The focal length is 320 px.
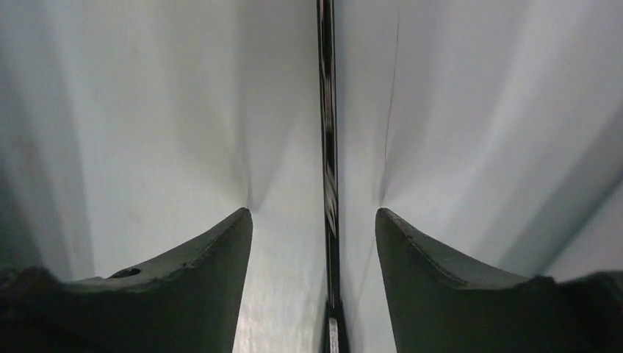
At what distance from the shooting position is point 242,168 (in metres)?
0.149

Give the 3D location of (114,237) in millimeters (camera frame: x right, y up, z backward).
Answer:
(-101, -30, -159)

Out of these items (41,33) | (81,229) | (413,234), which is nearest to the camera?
(413,234)

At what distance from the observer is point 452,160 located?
0.149 metres

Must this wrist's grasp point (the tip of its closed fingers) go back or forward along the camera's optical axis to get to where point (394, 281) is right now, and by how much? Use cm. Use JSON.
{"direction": "back", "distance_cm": 3.5}

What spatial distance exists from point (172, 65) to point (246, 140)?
44 mm

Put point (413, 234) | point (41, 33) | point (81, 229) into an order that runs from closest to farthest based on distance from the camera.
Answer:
point (413, 234) → point (41, 33) → point (81, 229)

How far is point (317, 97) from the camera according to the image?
0.139 m

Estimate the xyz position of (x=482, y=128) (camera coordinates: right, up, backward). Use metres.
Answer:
(0.077, 0.022, -0.144)

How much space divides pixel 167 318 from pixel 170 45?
11.1cm

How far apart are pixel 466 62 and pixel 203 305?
137 millimetres

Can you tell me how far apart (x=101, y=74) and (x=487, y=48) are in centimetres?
16.6

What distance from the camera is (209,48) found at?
132mm

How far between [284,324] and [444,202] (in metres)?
0.110

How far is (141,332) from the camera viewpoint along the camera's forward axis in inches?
2.27

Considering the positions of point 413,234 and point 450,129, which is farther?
point 450,129

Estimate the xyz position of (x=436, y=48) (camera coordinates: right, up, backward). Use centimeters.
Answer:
(5.2, 5.4, -13.3)

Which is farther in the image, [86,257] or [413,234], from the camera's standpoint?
[86,257]

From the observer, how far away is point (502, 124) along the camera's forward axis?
14.4 cm

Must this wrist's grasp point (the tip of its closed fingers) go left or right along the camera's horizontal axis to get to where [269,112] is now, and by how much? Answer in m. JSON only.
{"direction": "left", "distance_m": 0.019}

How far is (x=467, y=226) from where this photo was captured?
160 mm

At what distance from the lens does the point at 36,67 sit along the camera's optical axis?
0.133m

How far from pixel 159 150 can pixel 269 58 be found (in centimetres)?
6.6

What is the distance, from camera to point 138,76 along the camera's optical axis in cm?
13.5

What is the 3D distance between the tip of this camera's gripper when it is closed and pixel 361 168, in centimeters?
3.2

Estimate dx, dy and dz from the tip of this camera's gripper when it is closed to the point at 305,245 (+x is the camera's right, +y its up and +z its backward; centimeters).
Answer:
(-0.4, -1.7, -1.3)
